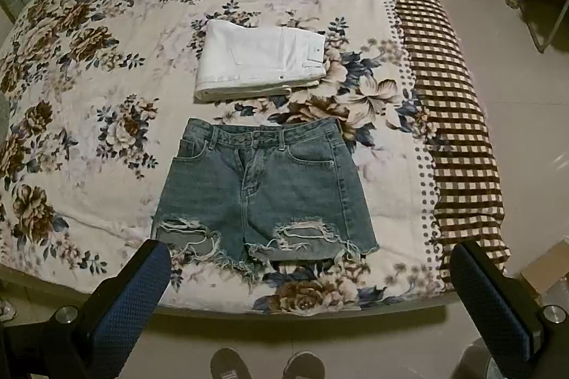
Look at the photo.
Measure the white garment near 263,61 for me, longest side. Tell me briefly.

Around 346 mm, longest side.

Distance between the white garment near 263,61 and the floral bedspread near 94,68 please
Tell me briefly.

Around 596 mm, point to point.

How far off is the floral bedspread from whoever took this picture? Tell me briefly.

I'd say 928 mm.

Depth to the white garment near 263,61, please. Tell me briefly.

Around 871 mm.

